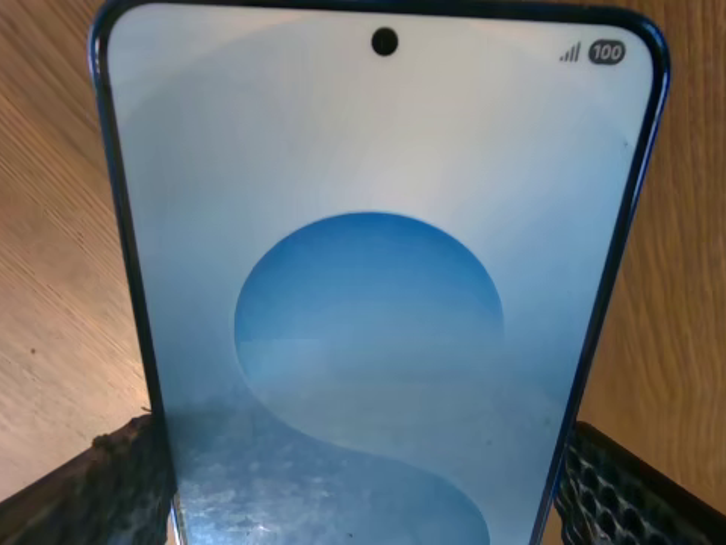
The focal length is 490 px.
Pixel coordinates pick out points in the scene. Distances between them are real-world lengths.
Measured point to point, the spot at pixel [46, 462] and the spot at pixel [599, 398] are 33 cm apart.
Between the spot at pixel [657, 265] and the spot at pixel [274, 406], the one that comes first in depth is the spot at pixel [274, 406].
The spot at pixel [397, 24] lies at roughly 6 cm from the camera.
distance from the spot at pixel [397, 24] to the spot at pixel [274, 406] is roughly 6 cm
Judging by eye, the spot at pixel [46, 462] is 30 cm from the camera.
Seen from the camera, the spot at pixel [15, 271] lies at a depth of 21 cm.
